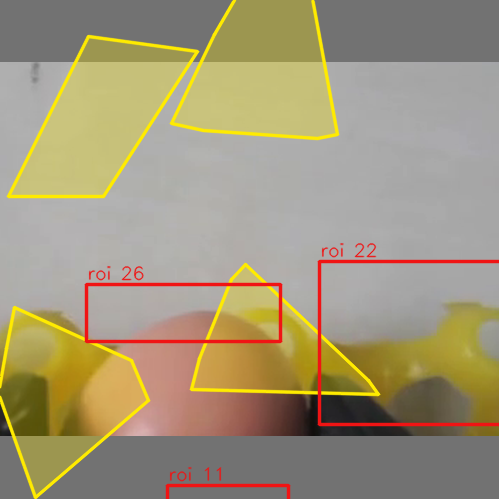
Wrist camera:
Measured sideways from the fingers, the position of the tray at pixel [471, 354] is 7 cm to the right.
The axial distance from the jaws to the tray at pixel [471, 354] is 5 cm.
